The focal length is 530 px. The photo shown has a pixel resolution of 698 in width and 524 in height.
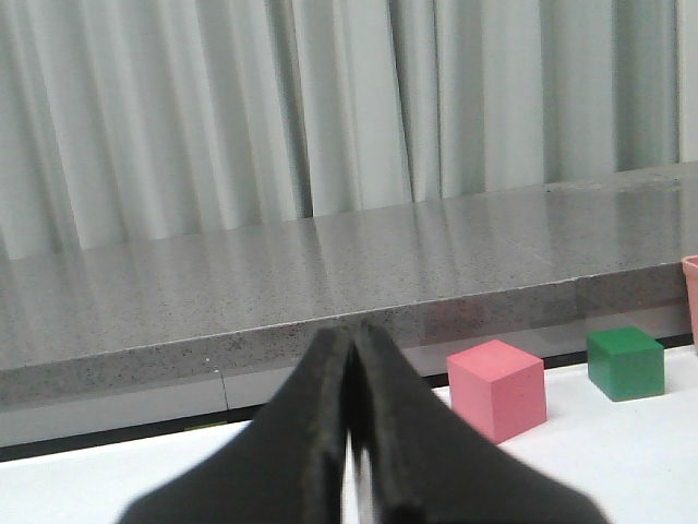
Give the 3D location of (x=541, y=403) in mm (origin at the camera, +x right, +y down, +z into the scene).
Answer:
(171, 148, 481)

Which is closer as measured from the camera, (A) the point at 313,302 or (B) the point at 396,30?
(A) the point at 313,302

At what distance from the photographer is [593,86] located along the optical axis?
1.130 m

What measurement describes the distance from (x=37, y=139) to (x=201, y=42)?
0.412m

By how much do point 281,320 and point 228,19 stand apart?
2.471 ft

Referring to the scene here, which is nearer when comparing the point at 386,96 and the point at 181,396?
the point at 181,396

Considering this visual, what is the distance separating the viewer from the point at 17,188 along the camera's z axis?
1.111 meters

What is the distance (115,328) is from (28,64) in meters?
0.761

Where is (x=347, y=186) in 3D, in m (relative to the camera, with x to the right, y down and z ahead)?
(-0.005, -0.111, 1.152)

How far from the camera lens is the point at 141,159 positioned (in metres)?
1.088

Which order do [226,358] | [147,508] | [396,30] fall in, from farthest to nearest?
[396,30]
[226,358]
[147,508]

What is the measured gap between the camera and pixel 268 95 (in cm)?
107.8

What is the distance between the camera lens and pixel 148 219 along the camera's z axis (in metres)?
1.124

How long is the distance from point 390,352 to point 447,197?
106.5cm

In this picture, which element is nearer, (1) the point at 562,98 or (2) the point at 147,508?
(2) the point at 147,508

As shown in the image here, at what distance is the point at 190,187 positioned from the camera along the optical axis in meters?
1.146

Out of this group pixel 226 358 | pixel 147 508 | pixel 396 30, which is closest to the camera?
pixel 147 508

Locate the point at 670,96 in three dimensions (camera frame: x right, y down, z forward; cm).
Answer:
(66.7, -29.4, 112.3)

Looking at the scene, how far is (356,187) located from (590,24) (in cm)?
57.6

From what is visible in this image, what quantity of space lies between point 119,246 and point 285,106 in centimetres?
46.4

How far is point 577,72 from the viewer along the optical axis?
1.136 metres

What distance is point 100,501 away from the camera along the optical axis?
1.532 feet

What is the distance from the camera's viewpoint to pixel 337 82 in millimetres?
1105
